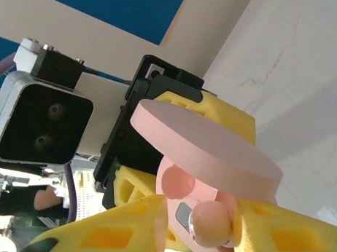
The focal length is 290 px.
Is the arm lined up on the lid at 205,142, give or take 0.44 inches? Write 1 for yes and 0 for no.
0
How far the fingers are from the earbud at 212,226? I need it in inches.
0.3 inches
